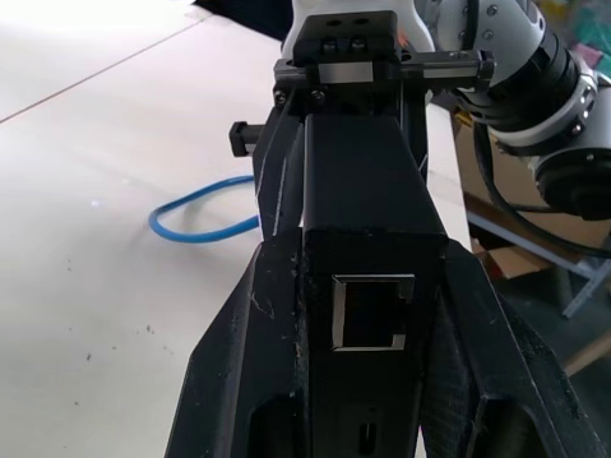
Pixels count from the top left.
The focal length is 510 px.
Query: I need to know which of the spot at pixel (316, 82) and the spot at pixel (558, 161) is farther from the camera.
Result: the spot at pixel (558, 161)
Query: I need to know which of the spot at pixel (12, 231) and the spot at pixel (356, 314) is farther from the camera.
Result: the spot at pixel (12, 231)
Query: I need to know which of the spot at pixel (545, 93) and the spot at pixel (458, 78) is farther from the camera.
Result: the spot at pixel (545, 93)
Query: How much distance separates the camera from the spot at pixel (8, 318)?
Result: 23.7 cm
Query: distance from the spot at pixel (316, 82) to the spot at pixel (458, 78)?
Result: 4.6 cm
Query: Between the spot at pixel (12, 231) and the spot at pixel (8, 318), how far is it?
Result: 6.2 cm
